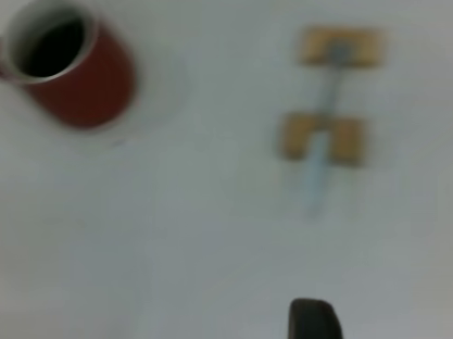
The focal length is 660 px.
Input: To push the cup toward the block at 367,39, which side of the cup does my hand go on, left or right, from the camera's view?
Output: left
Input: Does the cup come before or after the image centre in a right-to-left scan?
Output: after
